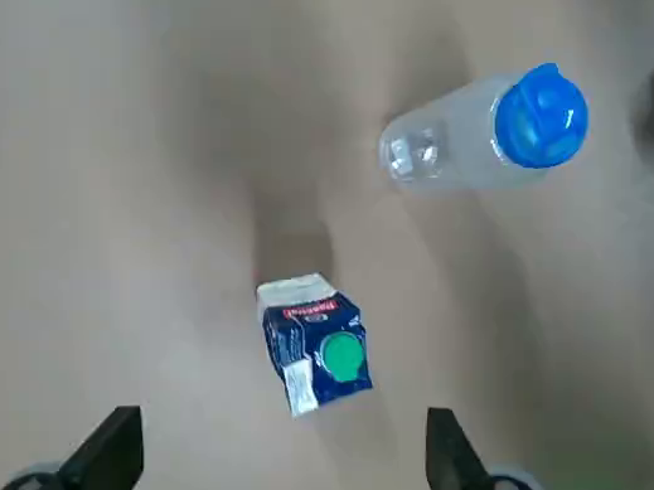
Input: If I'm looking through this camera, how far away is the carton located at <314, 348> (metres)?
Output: 0.365 metres
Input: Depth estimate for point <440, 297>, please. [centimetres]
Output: 59.4 centimetres
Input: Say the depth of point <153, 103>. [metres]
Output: 0.505 metres
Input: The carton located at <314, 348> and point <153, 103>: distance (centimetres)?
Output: 31.5 centimetres
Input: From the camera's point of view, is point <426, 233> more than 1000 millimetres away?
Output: no
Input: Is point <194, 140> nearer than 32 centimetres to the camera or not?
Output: no
